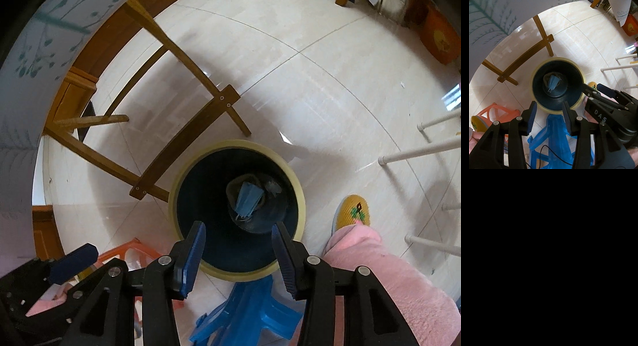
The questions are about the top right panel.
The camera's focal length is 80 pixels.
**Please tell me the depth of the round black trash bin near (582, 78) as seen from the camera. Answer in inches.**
13.0

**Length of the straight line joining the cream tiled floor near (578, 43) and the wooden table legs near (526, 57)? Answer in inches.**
17.5

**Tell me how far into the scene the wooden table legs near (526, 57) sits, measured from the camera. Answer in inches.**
17.7

